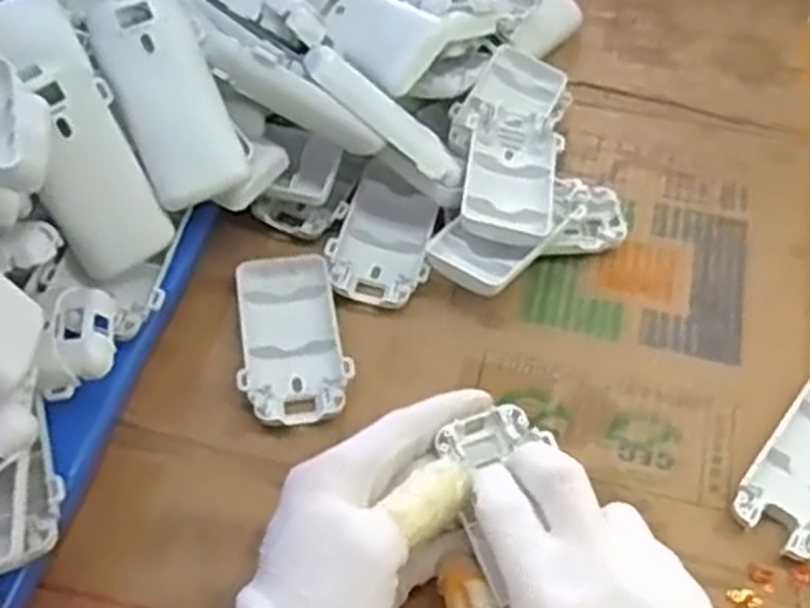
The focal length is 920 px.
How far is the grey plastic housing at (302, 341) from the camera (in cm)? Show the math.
Endpoints: (294, 255), (294, 426)
True span ≈ 8.4 cm
Span in the image = 426 − 255 = 171 px
Depth = focal length × true span / span in the image = 920 × 8.4 / 171 = 45.2 cm
